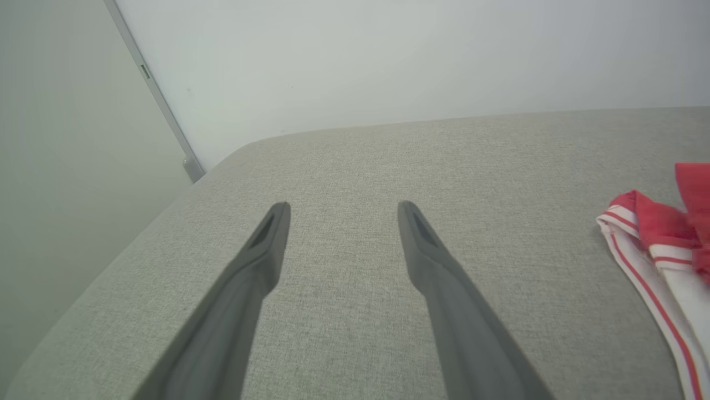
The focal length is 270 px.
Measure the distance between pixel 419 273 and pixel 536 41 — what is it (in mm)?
639

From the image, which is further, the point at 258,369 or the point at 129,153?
the point at 129,153

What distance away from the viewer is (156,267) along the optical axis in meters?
0.282

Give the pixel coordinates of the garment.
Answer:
[665, 239]

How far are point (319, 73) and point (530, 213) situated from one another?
0.568 meters

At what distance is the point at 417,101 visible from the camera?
0.639 meters

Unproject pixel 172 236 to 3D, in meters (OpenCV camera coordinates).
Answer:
(-0.220, 0.054, 0.320)

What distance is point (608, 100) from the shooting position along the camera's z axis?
0.548 meters

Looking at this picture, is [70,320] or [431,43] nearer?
[70,320]

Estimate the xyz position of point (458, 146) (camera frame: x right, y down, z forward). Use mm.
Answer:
(136, -60, 355)

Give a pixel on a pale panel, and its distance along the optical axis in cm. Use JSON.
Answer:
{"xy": [66, 139], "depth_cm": 56.3}

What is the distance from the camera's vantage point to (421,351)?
17.2 cm

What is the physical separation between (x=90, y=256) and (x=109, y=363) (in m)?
0.588

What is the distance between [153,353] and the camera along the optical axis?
204 millimetres

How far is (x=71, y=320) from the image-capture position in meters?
0.253

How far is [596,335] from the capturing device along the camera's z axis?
0.517 feet

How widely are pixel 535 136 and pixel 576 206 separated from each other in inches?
5.64

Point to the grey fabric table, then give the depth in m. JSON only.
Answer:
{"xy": [344, 150], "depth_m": 0.413}

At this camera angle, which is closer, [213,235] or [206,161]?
[213,235]

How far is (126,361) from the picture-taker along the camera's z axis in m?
0.204
